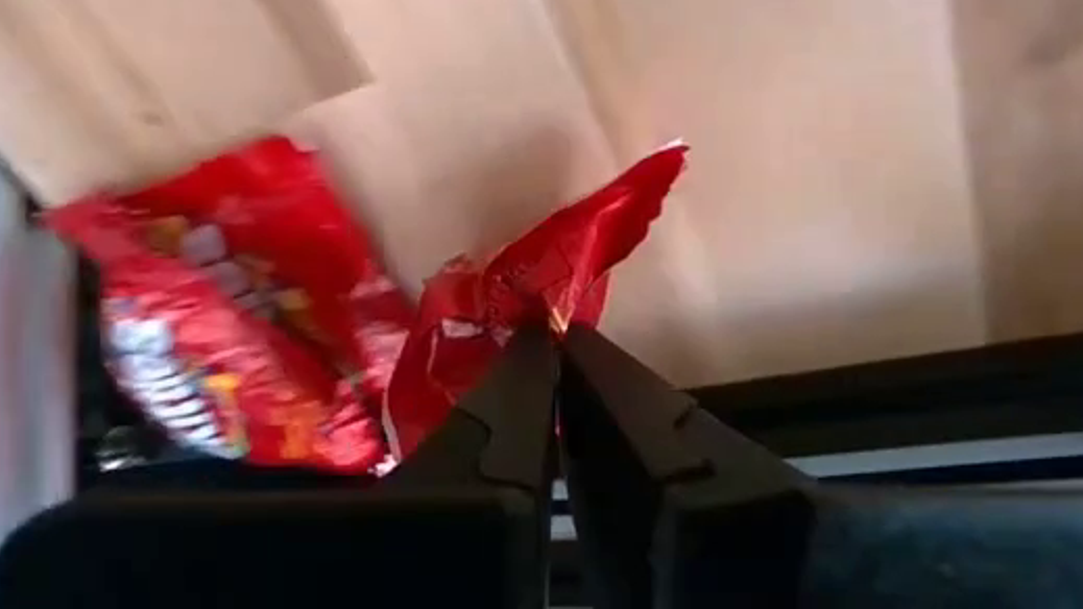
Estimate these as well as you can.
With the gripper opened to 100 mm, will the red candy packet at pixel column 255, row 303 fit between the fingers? yes
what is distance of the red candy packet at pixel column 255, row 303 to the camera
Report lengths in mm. around 141 mm
